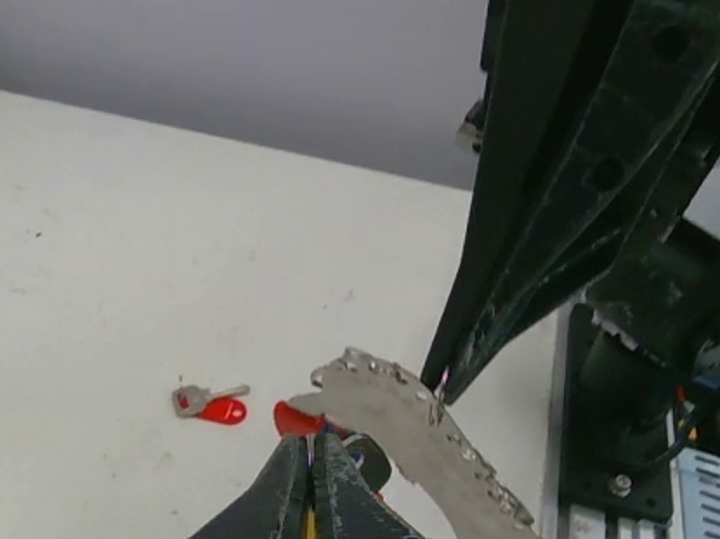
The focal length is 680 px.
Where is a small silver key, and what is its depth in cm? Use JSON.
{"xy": [188, 397], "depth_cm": 46.6}
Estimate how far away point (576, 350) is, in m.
0.519
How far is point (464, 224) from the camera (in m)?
0.640
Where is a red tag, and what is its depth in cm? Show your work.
Position in the image: (228, 409)
Edges: (202, 410), (245, 410)
Size in the image = 245 - 202 = 43 px
Real size ≈ 2.9 cm
Distance = focal length × real size / size in the image = 680 × 2.9 / 43 = 45.9 cm
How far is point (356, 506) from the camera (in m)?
0.100
